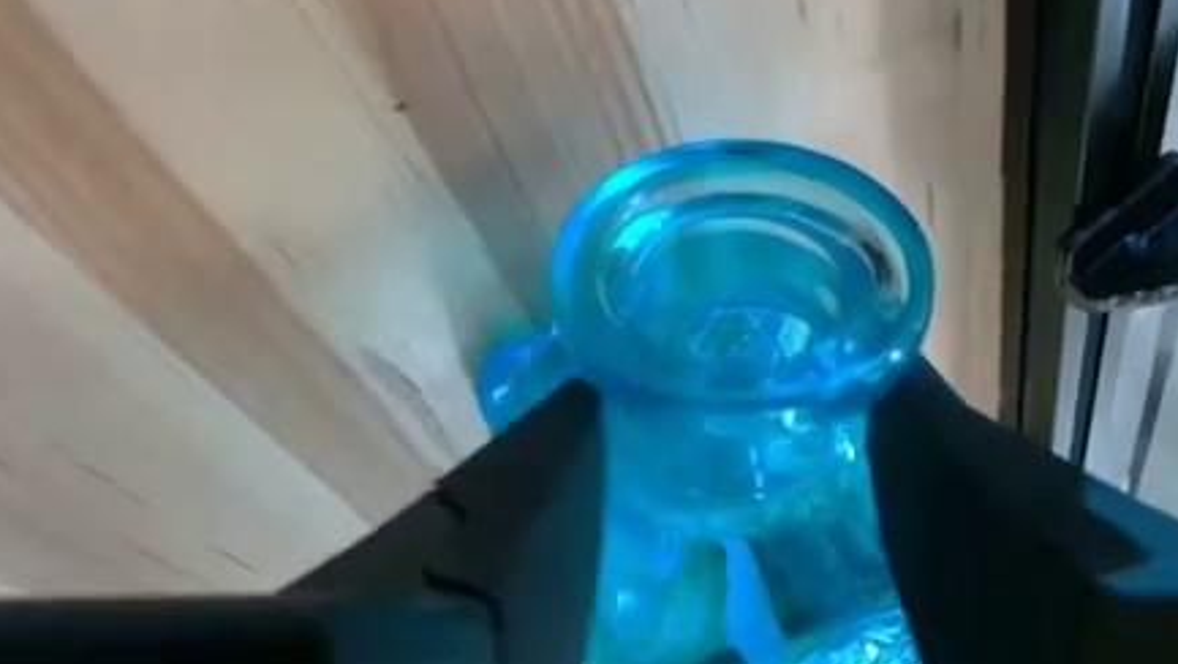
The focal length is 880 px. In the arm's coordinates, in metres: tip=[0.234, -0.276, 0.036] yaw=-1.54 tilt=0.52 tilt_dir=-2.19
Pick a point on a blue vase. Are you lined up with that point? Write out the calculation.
Blue vase: pixel (738, 273)
Where the gripper would land: (743, 410)
Error right in the image ≈ 0.002 m
Error up in the image ≈ 0.018 m
Image right, in the arm's axes = (cos(yaw), sin(yaw)) = (cos(-1.54), sin(-1.54)) = (0.031, -1.000)
Image up, in the arm's axes = (-sin(yaw), cos(yaw)) = (1.000, 0.031)
Move = error right × image right + error up × image up = 0.002 × (0.031, -1.000) + 0.018 × (1.000, 0.031) = (0.018, -0.001) m
New position = tip + move = (0.234, -0.276) + (0.018, -0.001) = (0.252, -0.277) m
Length of the move = √(0.018² + (-0.001)²) = 0.018 m
Lined up (within 0.02 m)? 0.018 < 0.02, so yes
